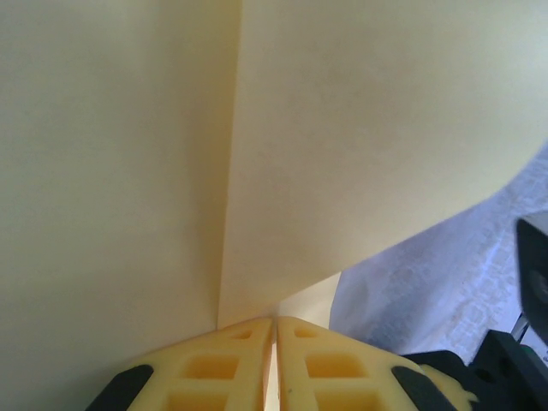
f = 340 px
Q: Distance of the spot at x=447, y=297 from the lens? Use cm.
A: 19.1 centimeters
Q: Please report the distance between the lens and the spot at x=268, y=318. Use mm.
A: 93 millimeters
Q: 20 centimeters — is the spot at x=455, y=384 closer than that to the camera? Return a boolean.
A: true
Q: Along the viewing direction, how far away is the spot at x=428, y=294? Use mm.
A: 169 millimeters
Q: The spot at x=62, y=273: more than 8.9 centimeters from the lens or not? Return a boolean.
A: false
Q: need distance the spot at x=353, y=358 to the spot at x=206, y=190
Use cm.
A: 4.5 centimeters
